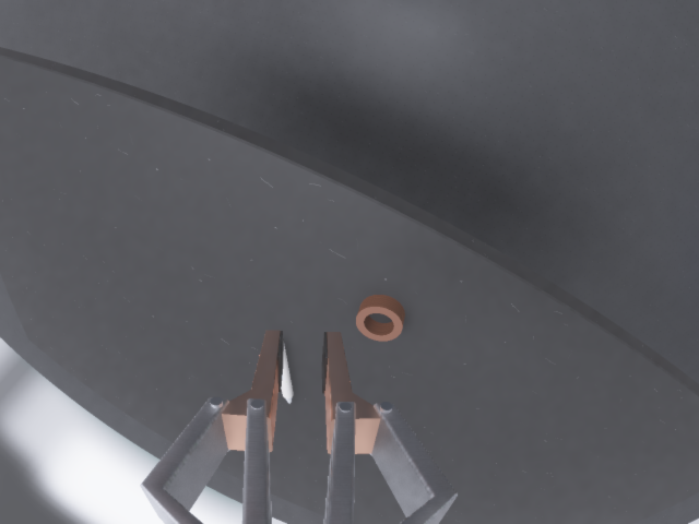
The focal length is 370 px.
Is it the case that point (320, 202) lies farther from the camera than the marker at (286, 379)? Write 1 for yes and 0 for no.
0
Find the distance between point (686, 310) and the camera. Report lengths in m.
Depth: 1.004 meters.
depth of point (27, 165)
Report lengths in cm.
Estimated at 41.3 centimeters.
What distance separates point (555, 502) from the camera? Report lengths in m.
Roughly 0.582 meters.
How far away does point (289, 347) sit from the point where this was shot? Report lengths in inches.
I'd estimate 18.6 inches.
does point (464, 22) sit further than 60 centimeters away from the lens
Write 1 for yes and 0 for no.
1
